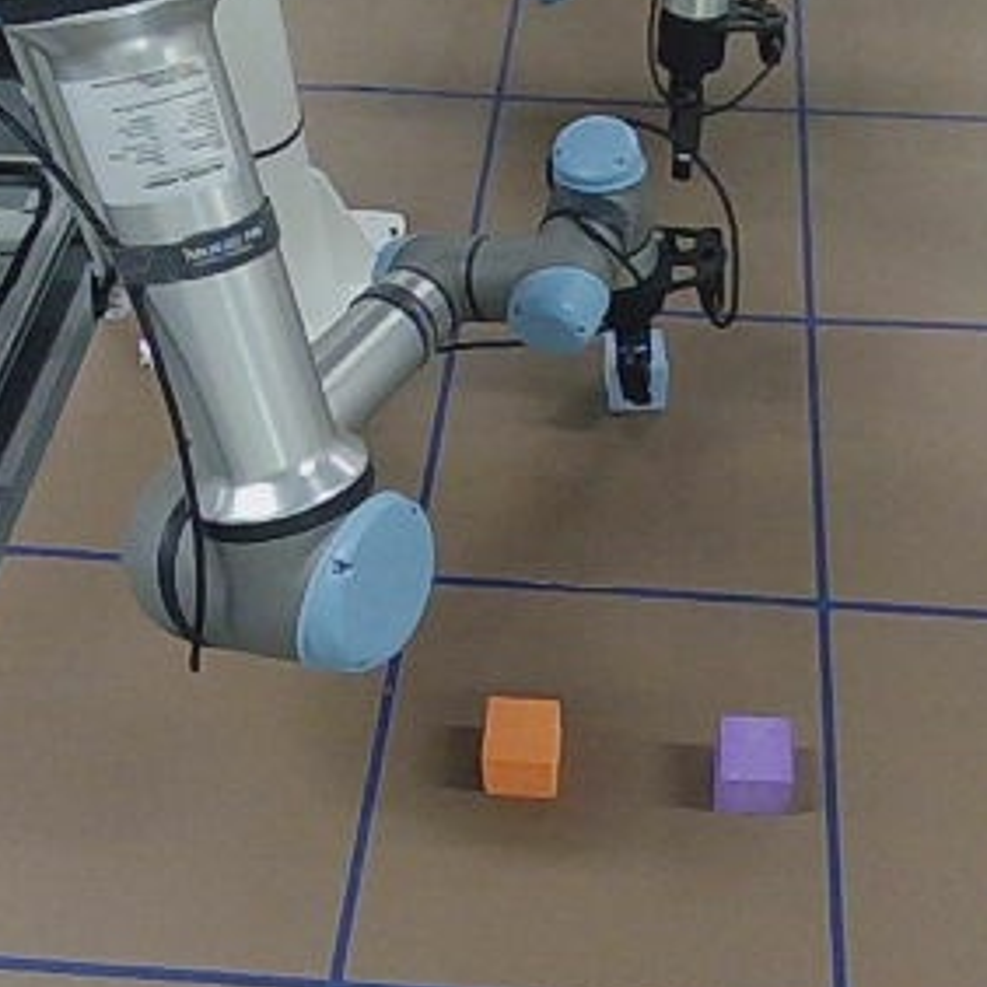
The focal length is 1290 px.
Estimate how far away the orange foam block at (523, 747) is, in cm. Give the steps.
Endpoints: (523, 698), (523, 796)
True span ≈ 8.6 cm
Span in the image = 796 - 698 = 98 px
Depth = focal length * true span / span in the image = 1290 * 8.6 / 98 = 113.2 cm
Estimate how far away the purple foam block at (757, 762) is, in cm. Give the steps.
Endpoints: (757, 712), (757, 813)
True span ≈ 8.7 cm
Span in the image = 813 - 712 = 101 px
Depth = focal length * true span / span in the image = 1290 * 8.7 / 101 = 111.1 cm
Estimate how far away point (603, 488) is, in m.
1.313
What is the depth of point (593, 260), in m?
1.062
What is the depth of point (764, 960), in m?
1.031
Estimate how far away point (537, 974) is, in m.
1.026
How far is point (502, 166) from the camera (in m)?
1.615
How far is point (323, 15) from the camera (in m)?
1.807
